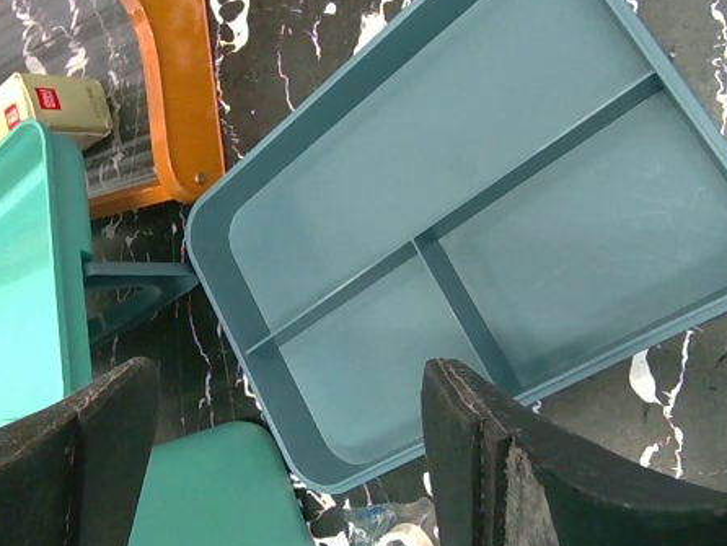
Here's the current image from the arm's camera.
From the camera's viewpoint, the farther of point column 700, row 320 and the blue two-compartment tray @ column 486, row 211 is the blue two-compartment tray @ column 486, row 211.
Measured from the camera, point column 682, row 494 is 6.8 cm away.
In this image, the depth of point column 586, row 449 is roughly 9.0 cm.
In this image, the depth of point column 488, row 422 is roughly 10.0 cm.
